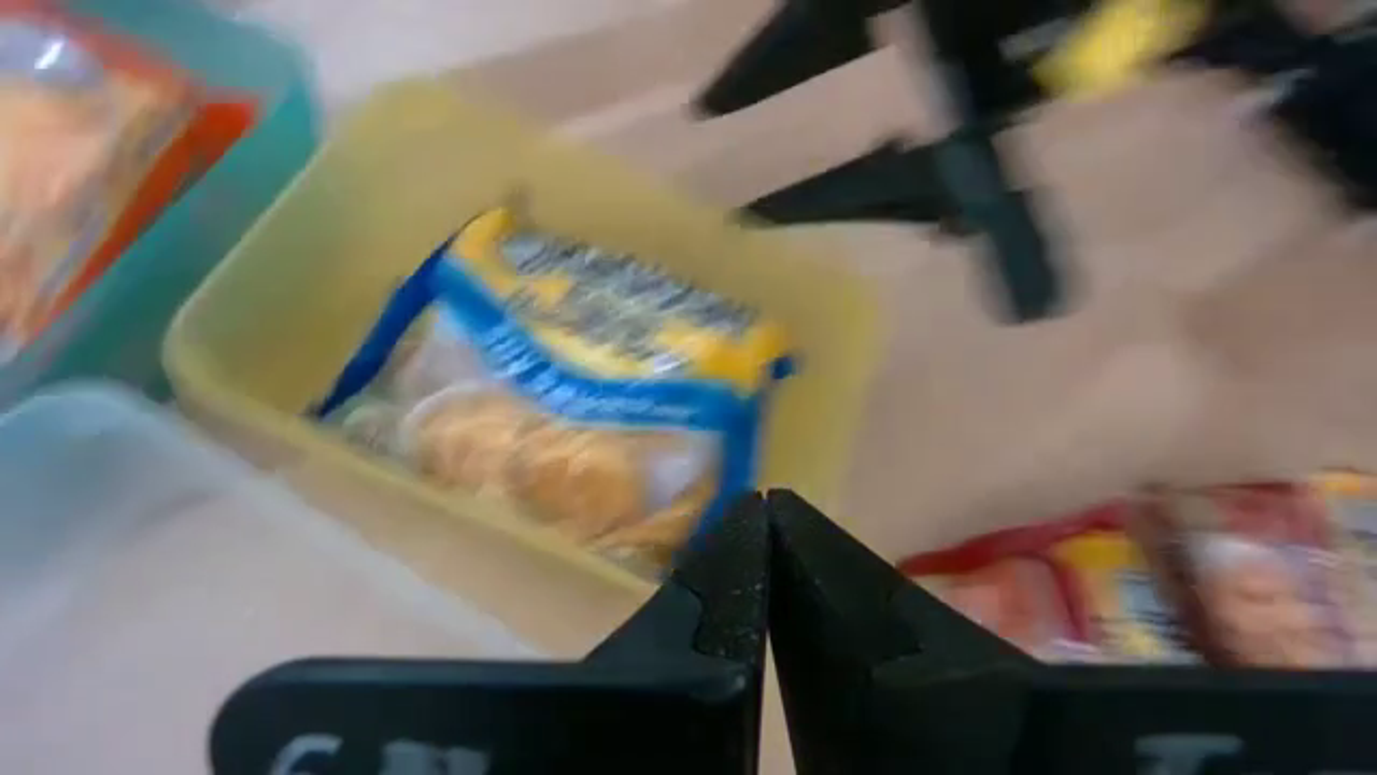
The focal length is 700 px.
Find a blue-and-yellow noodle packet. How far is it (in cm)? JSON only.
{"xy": [556, 377], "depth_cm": 23.6}
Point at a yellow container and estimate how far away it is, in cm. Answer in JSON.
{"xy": [433, 153], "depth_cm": 25.0}
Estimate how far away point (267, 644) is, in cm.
21.8
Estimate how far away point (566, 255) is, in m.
0.254
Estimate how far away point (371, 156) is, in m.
0.232
